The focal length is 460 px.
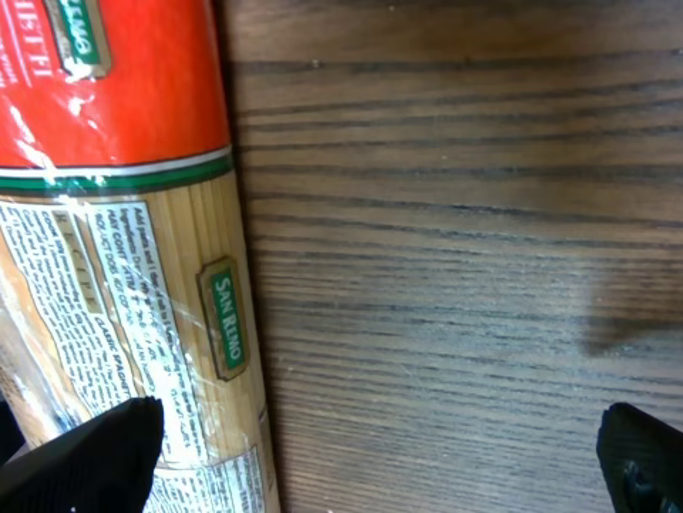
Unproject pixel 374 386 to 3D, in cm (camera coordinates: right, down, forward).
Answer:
(1.0, 3.7, 13.1)

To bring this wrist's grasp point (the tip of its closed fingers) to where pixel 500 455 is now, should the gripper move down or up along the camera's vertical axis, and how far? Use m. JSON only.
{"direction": "down", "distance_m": 0.021}

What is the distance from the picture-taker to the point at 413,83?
9.2 cm

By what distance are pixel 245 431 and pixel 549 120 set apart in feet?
0.360

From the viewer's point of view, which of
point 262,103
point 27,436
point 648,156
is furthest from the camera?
point 27,436

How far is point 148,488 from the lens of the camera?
0.312 feet

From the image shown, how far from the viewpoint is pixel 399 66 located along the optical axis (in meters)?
0.092

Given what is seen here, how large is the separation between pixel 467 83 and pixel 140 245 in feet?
0.241

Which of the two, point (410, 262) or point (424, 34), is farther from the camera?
point (410, 262)

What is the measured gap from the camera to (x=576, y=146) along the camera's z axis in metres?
0.086

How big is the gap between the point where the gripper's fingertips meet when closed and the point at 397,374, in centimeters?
3.3

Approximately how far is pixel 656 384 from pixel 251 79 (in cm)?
11.6

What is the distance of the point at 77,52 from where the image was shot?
82 millimetres

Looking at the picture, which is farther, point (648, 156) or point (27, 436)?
point (27, 436)

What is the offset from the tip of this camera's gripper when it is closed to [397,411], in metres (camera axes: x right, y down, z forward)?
(0.009, 0.010, 0.038)

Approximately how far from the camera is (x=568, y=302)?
10.0 centimetres

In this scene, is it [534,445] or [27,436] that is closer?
[534,445]

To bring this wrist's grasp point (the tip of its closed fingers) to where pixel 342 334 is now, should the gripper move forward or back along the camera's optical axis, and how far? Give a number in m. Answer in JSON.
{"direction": "forward", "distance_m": 0.032}

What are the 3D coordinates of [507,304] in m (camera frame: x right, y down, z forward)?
(0.039, 0.011, 0.106)

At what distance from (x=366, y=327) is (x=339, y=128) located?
0.170 feet

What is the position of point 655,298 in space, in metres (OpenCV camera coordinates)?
(0.067, 0.009, 0.093)

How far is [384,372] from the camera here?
0.419ft

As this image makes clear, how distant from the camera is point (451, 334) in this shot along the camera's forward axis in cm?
11.4

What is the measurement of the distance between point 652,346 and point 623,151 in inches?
1.79

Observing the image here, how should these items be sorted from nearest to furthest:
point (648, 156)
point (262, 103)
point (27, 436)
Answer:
1. point (648, 156)
2. point (262, 103)
3. point (27, 436)

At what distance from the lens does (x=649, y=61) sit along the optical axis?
76 millimetres

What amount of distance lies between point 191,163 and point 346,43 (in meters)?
0.040
